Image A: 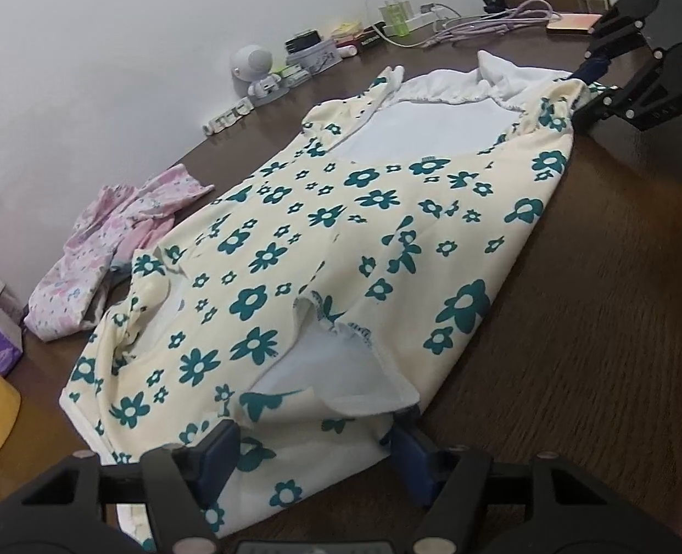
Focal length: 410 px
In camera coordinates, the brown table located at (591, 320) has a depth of 6.6 inches.
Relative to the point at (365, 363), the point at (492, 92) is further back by 7.7 inches.
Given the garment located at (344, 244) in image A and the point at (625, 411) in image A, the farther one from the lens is the garment located at (344, 244) in image A.
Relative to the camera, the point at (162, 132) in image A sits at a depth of 28.1 inches.
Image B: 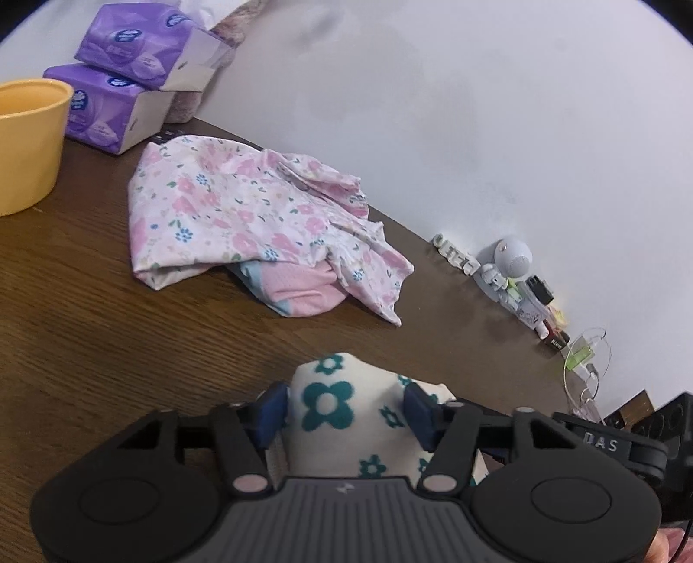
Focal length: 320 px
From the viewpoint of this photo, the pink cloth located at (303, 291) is 9.0 inches away.
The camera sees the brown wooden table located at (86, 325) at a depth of 5.3 inches.
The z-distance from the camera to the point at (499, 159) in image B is 19.6 inches.
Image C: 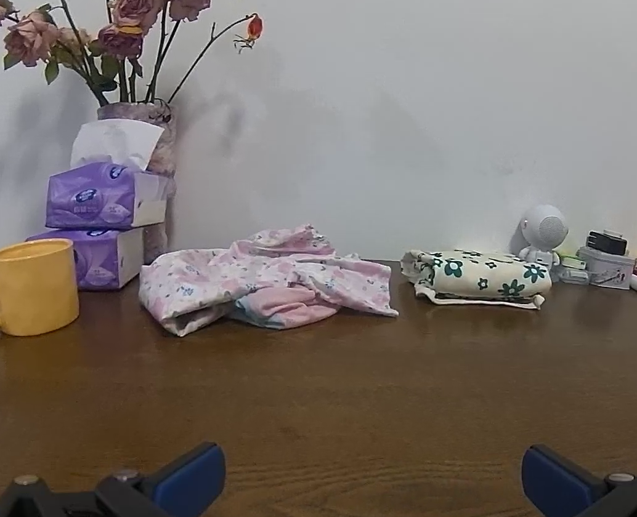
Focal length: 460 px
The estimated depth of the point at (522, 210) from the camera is 30.9 inches.
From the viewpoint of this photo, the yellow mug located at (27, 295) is 14.8 inches away.
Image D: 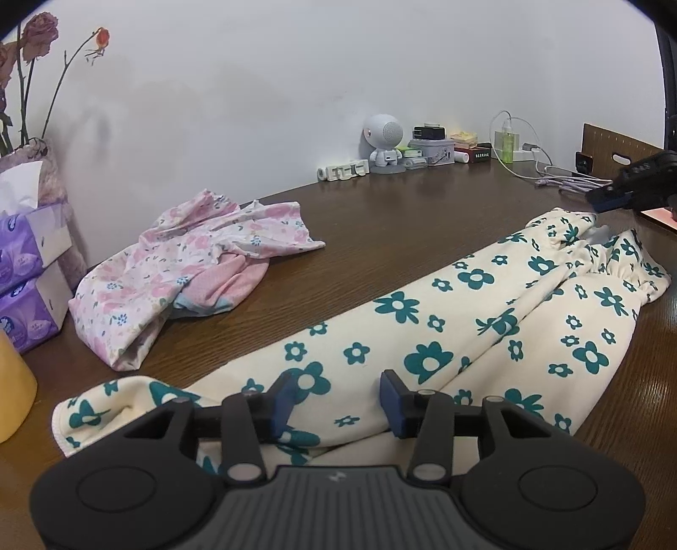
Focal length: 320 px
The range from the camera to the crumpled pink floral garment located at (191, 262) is 10.3 inches.
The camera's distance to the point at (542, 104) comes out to 38.2 inches.
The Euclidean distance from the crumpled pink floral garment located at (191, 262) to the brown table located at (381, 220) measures 9.5 inches.
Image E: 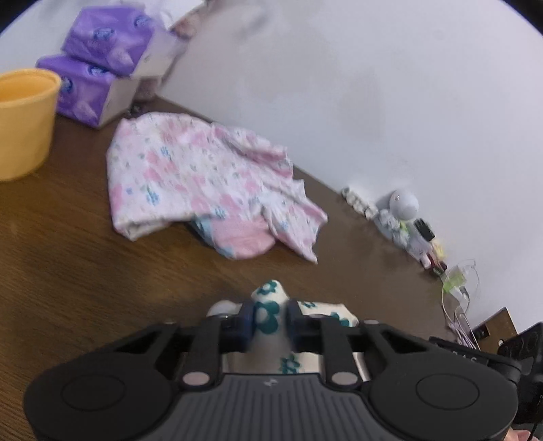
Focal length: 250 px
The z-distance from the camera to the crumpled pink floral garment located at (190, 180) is 9.0 inches.
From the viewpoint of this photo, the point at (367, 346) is 3.4 inches away.
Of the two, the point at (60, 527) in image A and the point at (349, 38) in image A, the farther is the point at (349, 38) in image A.
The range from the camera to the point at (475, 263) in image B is 23.7 inches.
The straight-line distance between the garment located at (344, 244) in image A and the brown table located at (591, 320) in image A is 6.1 inches.
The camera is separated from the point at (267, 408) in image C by 11.3 inches.
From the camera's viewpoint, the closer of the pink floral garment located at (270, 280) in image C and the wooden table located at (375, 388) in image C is the wooden table.
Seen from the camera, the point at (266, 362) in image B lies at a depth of 7.8 inches.
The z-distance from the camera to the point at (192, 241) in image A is 15.2 inches.
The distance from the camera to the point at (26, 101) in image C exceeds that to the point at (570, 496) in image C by 23.6 inches.
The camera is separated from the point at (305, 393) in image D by 6.3 inches.
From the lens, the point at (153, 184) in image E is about 7.2 inches away.
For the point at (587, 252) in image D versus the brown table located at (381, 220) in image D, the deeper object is the brown table located at (381, 220) in image D.
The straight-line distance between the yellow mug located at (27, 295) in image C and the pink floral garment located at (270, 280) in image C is 9.8 inches.
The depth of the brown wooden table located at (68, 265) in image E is 5.4 inches.
